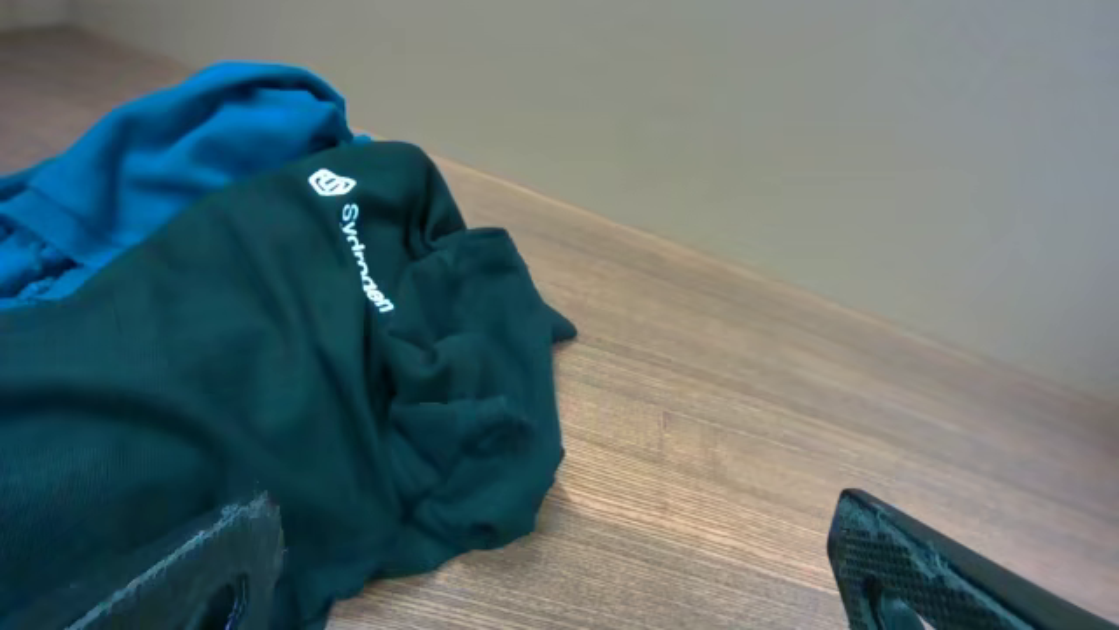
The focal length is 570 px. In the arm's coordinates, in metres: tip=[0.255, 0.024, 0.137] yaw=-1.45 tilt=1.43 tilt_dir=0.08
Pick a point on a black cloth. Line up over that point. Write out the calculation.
Black cloth: pixel (298, 356)
Where the gripper would land: below the picture
Gap right in the picture ≈ -0.082 m
Gap up in the picture ≈ 0.125 m
Picture right, in the arm's axes = (cos(yaw), sin(yaw)) = (cos(-1.45), sin(-1.45)) = (0.121, -0.993)
Picture up, in the arm's axes = (-sin(yaw), cos(yaw)) = (0.993, 0.121)
Move = gap right · picture right + gap up · picture up = -0.082 · (0.121, -0.993) + 0.125 · (0.993, 0.121) = (0.114, 0.097) m
Target = tip + move = (0.255, 0.024) + (0.114, 0.097) = (0.369, 0.121) m
Distance to move = √(0.114² + 0.097²) = 0.150 m
Lined up already (within 0.02 m)? 0.150 ≥ 0.02, so no
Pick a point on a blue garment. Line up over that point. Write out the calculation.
Blue garment: pixel (250, 114)
Where the gripper would land: below the picture
Gap right in the picture ≈ -0.165 m
Gap up in the picture ≈ 0.266 m
Picture right, in the arm's axes = (cos(yaw), sin(yaw)) = (cos(-1.45), sin(-1.45)) = (0.121, -0.993)
Picture up, in the arm's axes = (-sin(yaw), cos(yaw)) = (0.993, 0.121)
Move = gap right · picture right + gap up · picture up = -0.165 · (0.121, -0.993) + 0.266 · (0.993, 0.121) = (0.244, 0.196) m
Target = tip + move = (0.255, 0.024) + (0.244, 0.196) = (0.499, 0.220) m
Distance to move = √(0.244² + 0.196²) = 0.313 m
Lined up already (within 0.02 m)? 0.313 ≥ 0.02, so no
